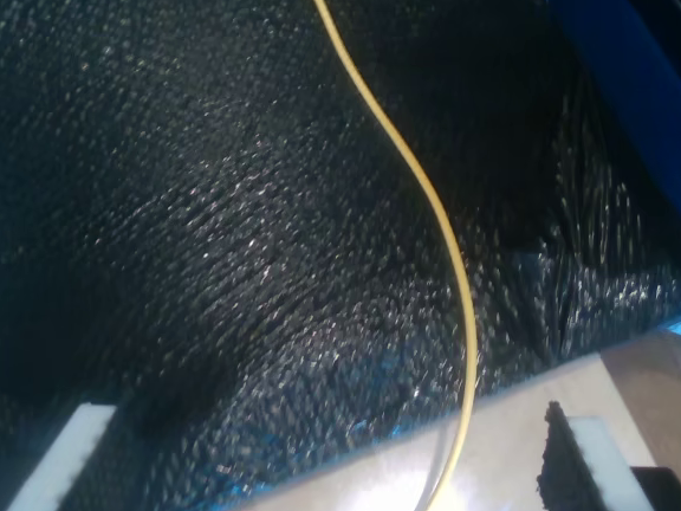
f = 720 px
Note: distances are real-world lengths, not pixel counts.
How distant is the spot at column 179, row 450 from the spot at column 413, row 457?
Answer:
Estimated: 135 mm.
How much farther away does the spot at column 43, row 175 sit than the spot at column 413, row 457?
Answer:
Roughly 66 mm.
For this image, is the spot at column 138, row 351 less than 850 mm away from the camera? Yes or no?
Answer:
yes
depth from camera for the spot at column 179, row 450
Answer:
Depth: 419 mm.
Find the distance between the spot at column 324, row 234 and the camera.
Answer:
Roughly 473 mm.
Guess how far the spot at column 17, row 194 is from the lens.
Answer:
Around 482 mm.
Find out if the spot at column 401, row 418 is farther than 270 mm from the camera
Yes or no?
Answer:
yes
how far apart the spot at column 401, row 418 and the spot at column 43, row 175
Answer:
It comes to 286 mm.
